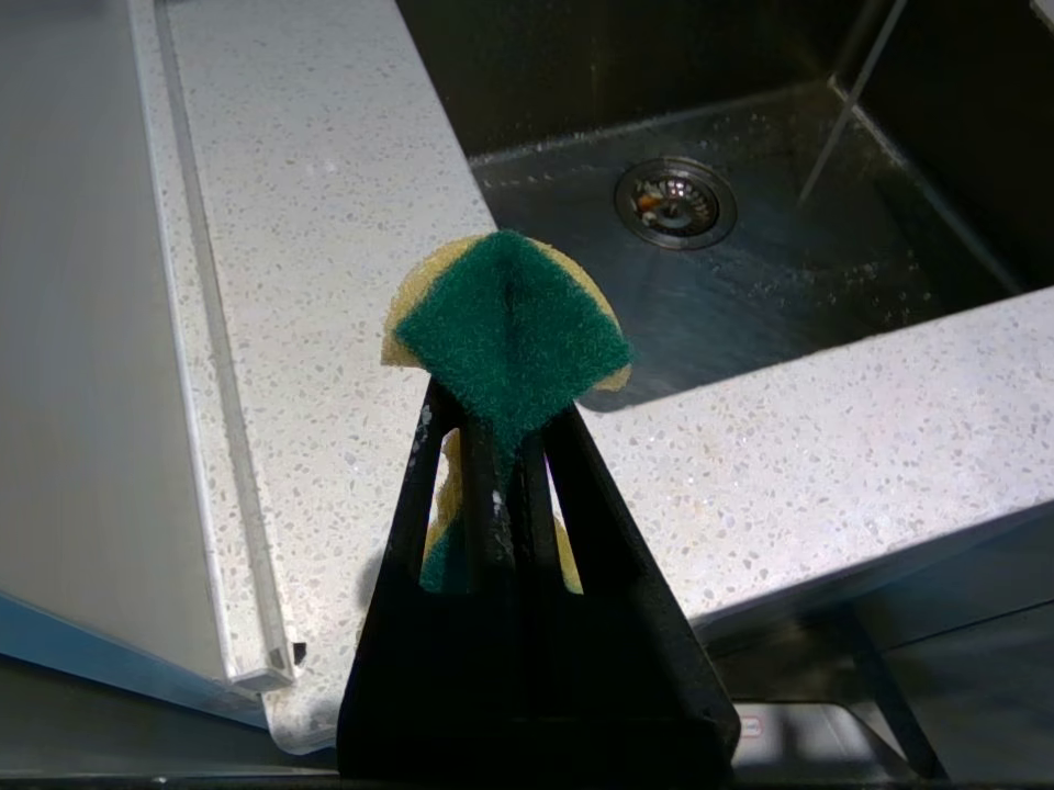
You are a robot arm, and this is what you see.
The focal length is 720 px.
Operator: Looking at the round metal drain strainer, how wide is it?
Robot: 120 millimeters.
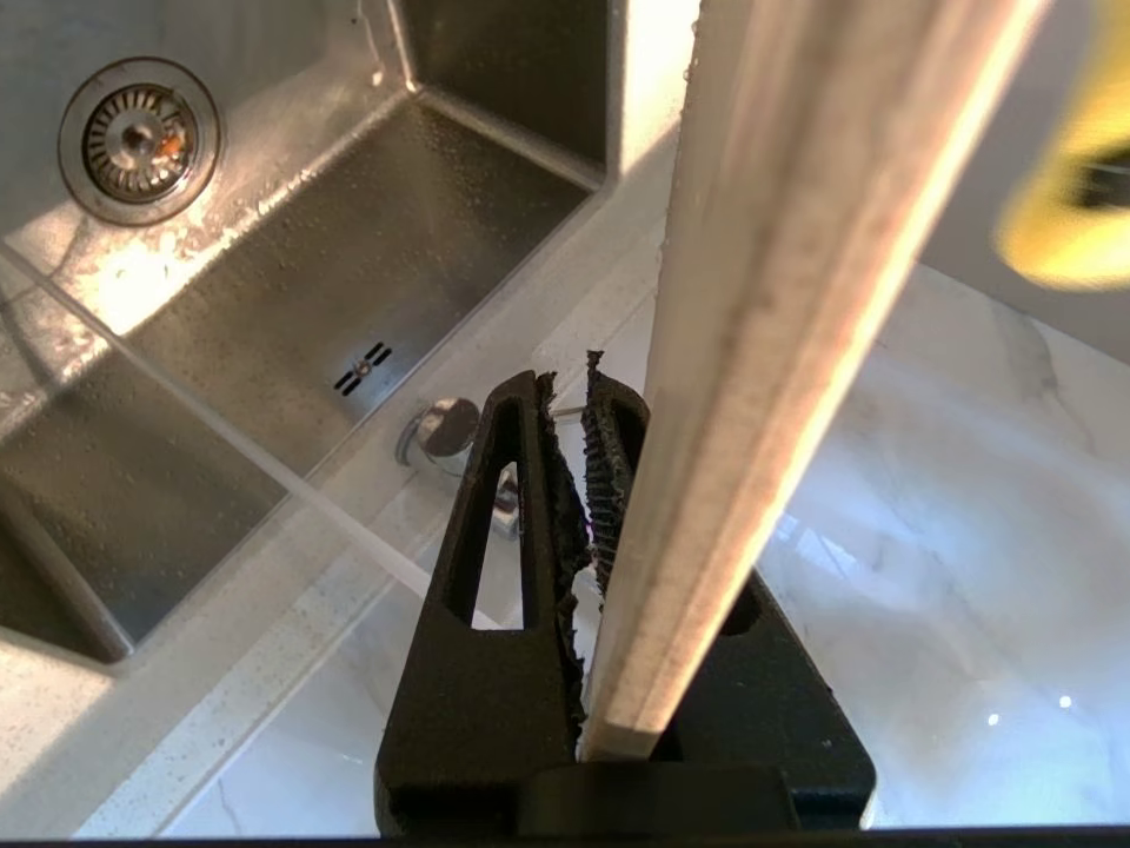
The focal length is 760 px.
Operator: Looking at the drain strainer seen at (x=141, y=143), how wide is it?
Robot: 111 millimeters.
